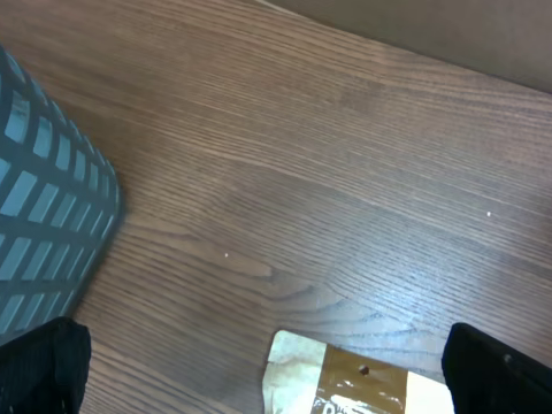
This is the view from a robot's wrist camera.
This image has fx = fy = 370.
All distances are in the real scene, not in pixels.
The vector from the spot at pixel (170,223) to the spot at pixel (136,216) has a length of 0.035 m.
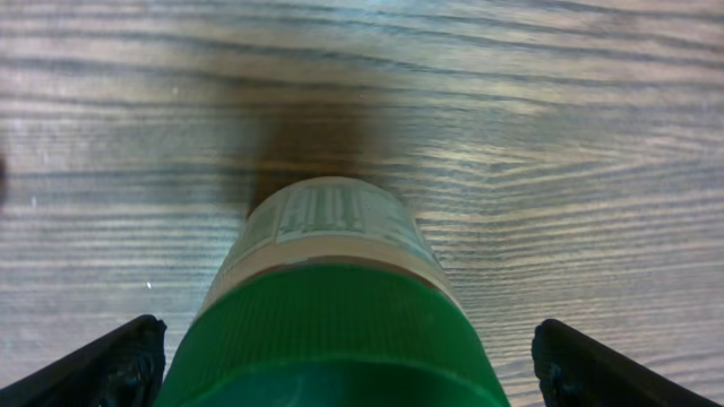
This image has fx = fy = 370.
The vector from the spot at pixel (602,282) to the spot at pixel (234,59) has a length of 0.163 m.
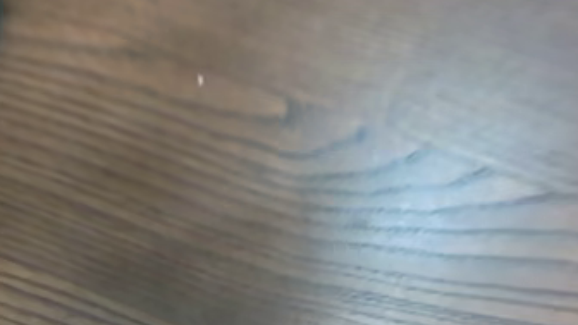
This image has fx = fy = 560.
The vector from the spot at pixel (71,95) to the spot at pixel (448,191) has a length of 0.190 m.
